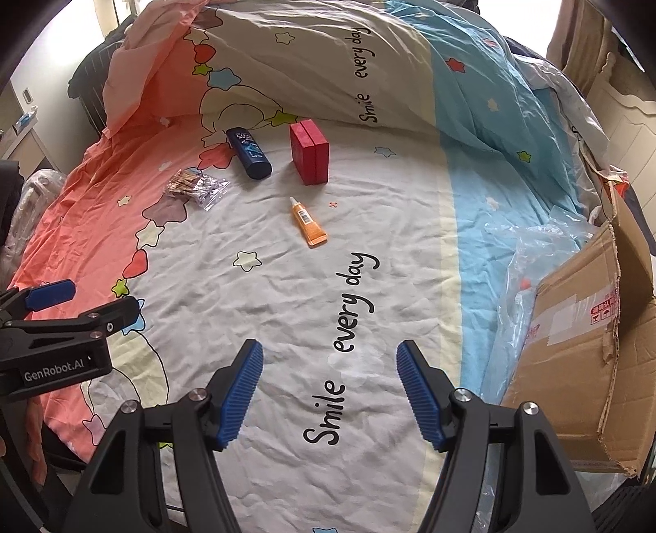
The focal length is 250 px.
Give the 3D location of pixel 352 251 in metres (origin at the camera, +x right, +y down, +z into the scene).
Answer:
(0.028, -0.035, 0.291)

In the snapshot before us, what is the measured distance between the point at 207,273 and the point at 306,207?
150mm

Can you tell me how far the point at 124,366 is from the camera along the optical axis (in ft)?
0.724

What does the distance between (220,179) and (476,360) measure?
42.3 centimetres

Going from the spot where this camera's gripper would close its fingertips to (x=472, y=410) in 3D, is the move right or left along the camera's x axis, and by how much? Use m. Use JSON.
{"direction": "right", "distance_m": 0.041}

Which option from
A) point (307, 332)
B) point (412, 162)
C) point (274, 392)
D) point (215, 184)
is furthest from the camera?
point (412, 162)

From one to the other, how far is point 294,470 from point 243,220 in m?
0.296

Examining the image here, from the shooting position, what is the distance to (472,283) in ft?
0.911

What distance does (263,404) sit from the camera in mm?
219

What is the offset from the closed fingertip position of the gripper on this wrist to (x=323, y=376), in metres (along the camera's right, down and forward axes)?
(-0.006, 0.056, 0.102)

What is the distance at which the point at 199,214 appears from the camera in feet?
1.027

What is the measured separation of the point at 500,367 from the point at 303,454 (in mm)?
234

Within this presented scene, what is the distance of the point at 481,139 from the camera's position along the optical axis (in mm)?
359

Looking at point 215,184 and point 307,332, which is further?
point 215,184

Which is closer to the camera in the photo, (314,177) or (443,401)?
(443,401)

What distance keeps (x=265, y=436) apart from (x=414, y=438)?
14.7cm

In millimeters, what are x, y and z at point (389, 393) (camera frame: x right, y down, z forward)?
(60, 111, 225)

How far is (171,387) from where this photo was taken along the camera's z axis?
218 millimetres

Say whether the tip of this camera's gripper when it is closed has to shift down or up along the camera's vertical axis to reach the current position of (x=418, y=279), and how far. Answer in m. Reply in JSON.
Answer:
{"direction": "up", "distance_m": 0.039}

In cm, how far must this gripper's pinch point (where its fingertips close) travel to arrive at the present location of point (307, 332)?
12.4

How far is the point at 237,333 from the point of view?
0.246 meters

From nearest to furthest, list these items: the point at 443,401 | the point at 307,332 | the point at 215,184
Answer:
the point at 443,401 < the point at 307,332 < the point at 215,184

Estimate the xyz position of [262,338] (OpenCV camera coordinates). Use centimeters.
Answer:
(-6.7, 5.8, 24.5)

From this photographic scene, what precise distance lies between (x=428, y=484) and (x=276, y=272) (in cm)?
28.9

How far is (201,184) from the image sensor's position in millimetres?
317

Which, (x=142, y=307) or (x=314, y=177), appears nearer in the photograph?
(x=142, y=307)

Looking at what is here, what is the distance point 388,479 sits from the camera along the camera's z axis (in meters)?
0.188
